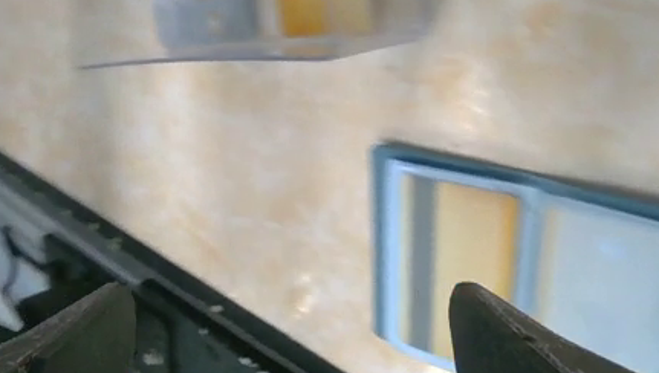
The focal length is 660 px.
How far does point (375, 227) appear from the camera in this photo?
32.3 centimetres

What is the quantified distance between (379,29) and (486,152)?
73 millimetres

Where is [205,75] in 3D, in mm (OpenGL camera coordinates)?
(-74, 66, -392)

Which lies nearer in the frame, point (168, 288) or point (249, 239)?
point (249, 239)

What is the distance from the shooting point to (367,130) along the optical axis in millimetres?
318

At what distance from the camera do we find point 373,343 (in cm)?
35.4

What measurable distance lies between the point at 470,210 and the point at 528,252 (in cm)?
3.0

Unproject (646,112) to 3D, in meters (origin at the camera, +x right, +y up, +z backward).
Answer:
(0.109, 0.025, -0.230)

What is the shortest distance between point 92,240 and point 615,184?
433 millimetres

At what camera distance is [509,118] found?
0.266 m

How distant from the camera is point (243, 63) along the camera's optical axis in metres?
0.366

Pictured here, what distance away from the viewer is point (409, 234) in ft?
0.992

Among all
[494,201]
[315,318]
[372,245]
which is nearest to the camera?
[494,201]

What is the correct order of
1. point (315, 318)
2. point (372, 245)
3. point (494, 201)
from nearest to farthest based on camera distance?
point (494, 201)
point (372, 245)
point (315, 318)

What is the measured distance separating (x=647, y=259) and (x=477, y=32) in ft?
0.349

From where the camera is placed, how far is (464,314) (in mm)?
139

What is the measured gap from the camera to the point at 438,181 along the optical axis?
0.951 feet

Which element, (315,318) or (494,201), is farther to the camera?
(315,318)

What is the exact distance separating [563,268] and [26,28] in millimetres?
466

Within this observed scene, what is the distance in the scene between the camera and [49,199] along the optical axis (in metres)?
0.604

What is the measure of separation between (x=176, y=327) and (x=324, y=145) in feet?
0.749

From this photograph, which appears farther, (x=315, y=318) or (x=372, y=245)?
(x=315, y=318)

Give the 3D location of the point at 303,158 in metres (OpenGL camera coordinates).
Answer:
(-0.014, 0.015, -0.353)
